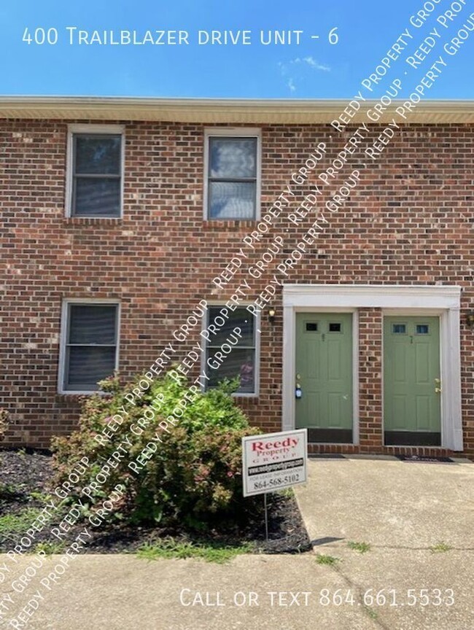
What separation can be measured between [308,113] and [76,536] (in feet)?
21.7

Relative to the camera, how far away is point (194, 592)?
3.34 m

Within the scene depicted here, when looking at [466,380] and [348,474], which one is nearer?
[348,474]

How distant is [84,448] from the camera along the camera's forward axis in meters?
4.62

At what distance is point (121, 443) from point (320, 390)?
391cm

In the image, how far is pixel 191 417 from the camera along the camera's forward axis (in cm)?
524

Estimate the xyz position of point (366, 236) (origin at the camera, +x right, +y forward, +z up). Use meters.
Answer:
(2.09, 7.64, 1.27)

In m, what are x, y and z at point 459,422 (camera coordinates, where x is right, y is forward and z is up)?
(3.47, 7.37, -1.68)

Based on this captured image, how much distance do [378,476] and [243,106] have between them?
5.76 m

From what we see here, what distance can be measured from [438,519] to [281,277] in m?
4.14

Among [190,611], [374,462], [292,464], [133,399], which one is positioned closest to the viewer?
[190,611]

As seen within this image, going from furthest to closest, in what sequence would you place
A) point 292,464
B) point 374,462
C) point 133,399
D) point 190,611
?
point 374,462 > point 133,399 > point 292,464 > point 190,611

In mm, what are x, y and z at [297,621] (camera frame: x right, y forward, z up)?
(384, 3016, -1955)

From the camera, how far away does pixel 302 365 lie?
7.63 metres

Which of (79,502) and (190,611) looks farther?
(79,502)

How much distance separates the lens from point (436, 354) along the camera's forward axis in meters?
7.63

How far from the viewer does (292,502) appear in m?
5.18

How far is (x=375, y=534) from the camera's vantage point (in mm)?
4352

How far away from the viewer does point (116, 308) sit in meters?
7.77

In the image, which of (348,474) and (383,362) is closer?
(348,474)

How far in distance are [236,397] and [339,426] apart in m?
1.72

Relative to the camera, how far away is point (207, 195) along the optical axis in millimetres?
7840

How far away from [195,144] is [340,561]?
644cm
